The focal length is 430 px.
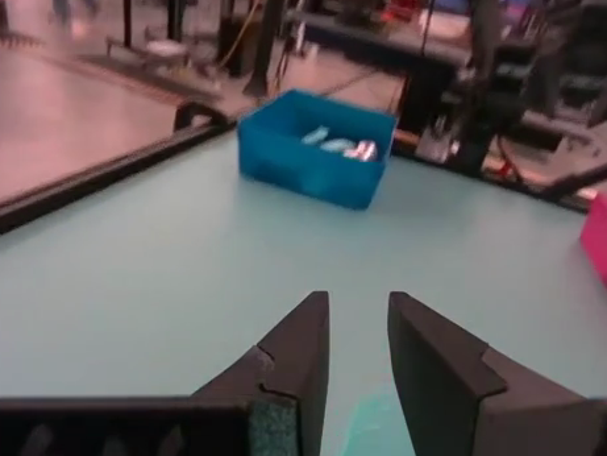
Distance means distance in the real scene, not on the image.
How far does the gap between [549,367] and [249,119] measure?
432mm

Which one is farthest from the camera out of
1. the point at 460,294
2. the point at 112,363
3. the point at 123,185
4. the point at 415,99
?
the point at 415,99

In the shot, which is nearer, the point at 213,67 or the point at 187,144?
the point at 187,144

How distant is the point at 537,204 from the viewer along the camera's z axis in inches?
25.40

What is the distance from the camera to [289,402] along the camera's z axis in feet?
0.175

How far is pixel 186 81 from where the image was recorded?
3.825 meters

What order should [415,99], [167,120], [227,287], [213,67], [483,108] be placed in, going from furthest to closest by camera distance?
[213,67]
[167,120]
[415,99]
[483,108]
[227,287]

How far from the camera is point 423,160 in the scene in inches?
27.68

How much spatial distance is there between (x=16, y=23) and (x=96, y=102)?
6.137ft

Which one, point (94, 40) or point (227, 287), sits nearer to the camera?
point (227, 287)

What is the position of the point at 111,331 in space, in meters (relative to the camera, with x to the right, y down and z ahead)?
(-0.129, 0.070, 0.290)

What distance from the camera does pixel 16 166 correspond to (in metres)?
2.122

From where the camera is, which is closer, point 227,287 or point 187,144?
point 227,287

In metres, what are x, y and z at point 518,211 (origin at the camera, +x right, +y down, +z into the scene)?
(0.313, -0.024, 0.608)

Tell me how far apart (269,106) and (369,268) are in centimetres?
32.4

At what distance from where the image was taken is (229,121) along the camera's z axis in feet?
2.118

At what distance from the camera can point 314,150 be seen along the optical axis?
1.568 ft

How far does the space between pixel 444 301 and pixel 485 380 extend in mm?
346

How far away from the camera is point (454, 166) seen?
0.692 meters

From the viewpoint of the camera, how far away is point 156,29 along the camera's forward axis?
4.362 metres

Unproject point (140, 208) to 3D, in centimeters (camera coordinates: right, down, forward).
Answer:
(-16.0, -1.9, 42.7)

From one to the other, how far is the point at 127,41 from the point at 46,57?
2.296 ft

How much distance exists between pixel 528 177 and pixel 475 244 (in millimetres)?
277
